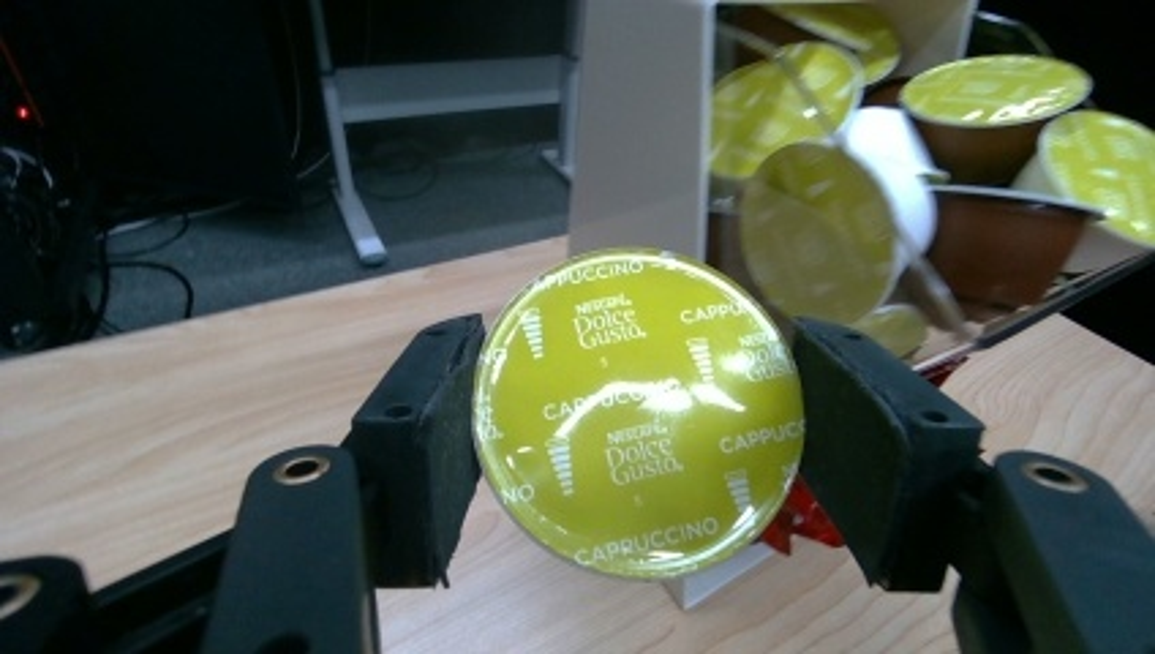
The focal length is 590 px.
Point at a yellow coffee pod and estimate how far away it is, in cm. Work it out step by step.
Position in the image: (638, 388)
Edges: (475, 412), (802, 412)
Apparent size = 802 - 475 = 327 px
Physical size ≈ 4.5 cm
Distance from the camera = focal length · physical size / apparent size = 590 · 4.5 / 327 = 8.1 cm
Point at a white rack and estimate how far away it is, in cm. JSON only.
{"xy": [371, 94], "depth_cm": 166.5}
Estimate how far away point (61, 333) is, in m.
1.251
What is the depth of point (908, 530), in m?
0.070
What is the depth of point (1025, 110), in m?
0.186
